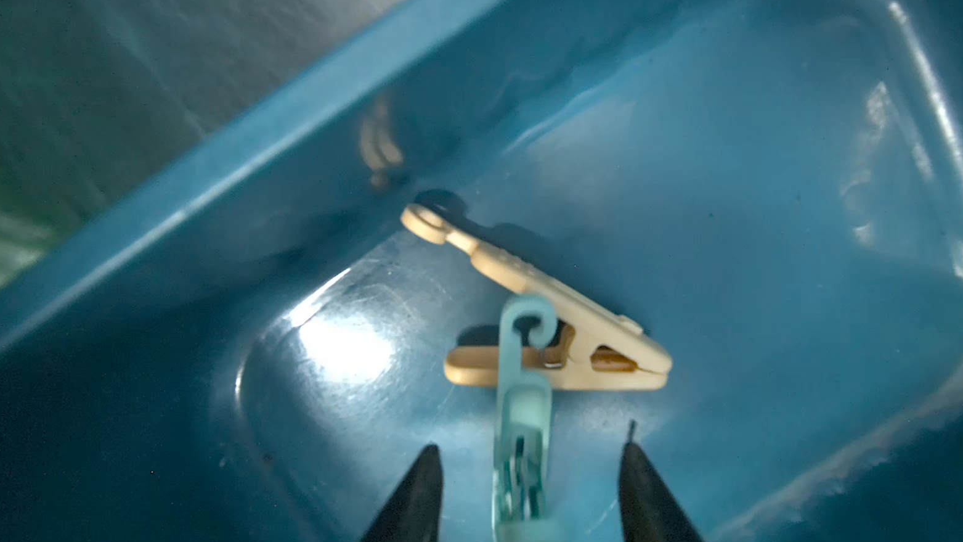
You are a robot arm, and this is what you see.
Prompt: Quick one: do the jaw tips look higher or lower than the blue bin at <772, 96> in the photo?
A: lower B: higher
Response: A

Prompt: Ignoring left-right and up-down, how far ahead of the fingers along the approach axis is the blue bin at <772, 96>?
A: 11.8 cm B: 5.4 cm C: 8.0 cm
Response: B

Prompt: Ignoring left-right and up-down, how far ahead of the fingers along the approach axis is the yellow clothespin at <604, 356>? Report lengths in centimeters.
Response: 2.2 cm

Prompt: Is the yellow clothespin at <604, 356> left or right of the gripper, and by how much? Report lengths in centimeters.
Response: right 1.8 cm

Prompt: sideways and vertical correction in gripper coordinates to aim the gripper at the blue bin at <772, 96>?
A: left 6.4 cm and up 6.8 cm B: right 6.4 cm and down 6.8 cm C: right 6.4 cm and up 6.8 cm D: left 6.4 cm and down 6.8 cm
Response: C

